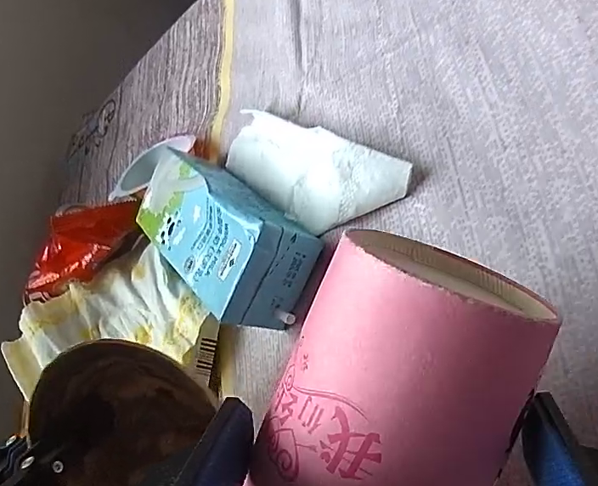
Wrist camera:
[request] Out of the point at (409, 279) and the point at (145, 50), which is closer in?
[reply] The point at (409, 279) is nearer.
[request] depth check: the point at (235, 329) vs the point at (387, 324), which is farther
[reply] The farther one is the point at (235, 329).
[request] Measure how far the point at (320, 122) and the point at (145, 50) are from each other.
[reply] ~794 millimeters
